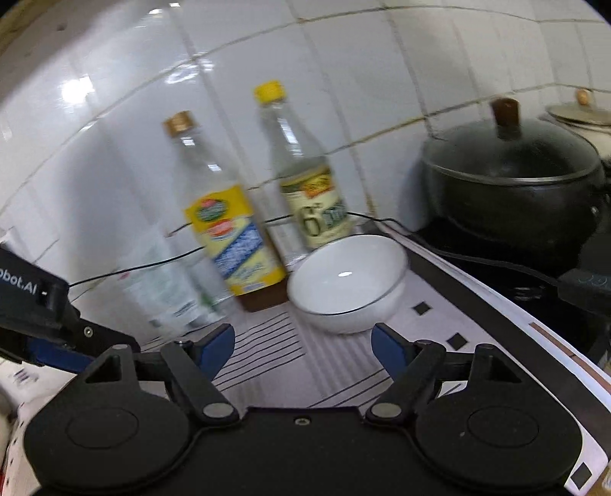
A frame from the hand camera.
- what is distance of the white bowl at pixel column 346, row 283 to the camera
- 28.9 cm
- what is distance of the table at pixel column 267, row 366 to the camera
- 25.7 cm
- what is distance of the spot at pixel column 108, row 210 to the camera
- 33.9 cm
